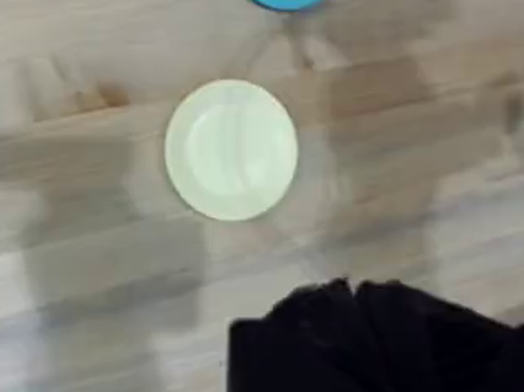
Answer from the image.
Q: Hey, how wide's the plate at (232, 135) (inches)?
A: about 4.5 inches
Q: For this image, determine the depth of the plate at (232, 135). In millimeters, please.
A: about 501 millimeters
